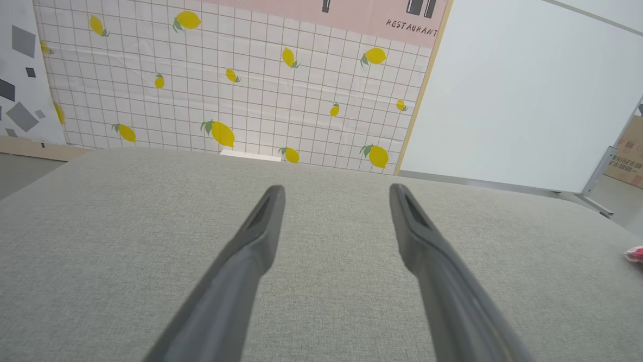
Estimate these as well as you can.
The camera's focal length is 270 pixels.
the spot at (95, 299) camera depth (inches) = 8
the spot at (330, 234) camera depth (inches) = 12
the spot at (309, 256) camera depth (inches) = 11
the spot at (228, 75) camera depth (inches) = 33
